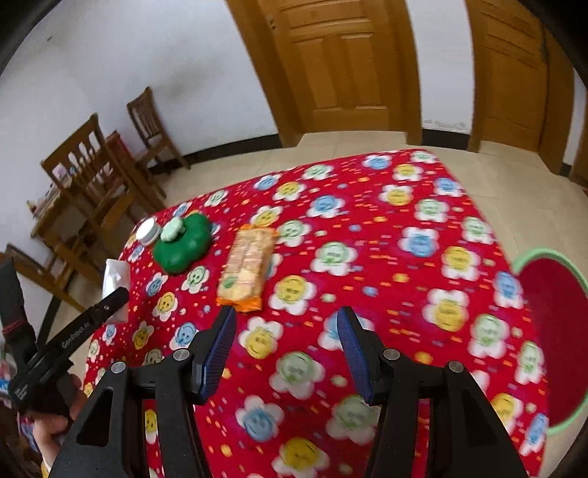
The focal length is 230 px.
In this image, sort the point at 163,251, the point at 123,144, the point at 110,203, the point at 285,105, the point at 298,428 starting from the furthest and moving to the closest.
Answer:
the point at 123,144 > the point at 285,105 > the point at 110,203 > the point at 163,251 > the point at 298,428

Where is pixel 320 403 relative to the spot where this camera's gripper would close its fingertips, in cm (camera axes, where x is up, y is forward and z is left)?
(-7.4, 0.8, -2.2)

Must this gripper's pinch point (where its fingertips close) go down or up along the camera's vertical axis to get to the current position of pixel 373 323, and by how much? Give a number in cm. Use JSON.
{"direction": "down", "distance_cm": 2.0}

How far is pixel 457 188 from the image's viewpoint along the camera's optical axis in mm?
215

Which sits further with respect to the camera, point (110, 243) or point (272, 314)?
point (110, 243)

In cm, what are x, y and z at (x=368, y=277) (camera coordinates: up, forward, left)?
(-2.2, 19.0, -6.9)

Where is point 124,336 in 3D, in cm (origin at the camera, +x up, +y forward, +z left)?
(-11.3, 22.8, 21.9)

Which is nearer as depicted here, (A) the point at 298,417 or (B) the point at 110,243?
(A) the point at 298,417

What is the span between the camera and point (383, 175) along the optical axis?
0.26 m

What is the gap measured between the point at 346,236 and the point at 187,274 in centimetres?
19.2

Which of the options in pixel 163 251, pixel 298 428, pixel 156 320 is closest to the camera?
pixel 298 428

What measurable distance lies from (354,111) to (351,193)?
146.8 cm

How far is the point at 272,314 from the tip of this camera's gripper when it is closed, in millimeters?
70

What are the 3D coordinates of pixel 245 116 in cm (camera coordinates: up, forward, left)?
(98.0, 141.3, 31.5)

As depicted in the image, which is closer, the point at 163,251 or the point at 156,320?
the point at 156,320

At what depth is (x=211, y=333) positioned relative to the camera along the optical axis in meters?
0.09

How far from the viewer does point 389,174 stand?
0.863 feet

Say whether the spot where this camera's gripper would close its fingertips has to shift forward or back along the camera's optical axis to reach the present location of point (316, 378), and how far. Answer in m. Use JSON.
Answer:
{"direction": "forward", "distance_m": 0.021}

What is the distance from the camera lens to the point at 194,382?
2.48 inches

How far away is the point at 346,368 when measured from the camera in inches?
5.85

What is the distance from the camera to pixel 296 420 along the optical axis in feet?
0.43

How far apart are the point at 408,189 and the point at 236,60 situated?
1.48m

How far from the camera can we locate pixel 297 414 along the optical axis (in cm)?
13.5

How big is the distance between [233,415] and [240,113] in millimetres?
1721

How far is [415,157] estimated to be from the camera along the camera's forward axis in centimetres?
27.0

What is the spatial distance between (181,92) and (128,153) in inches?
42.17

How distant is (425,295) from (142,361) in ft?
0.97
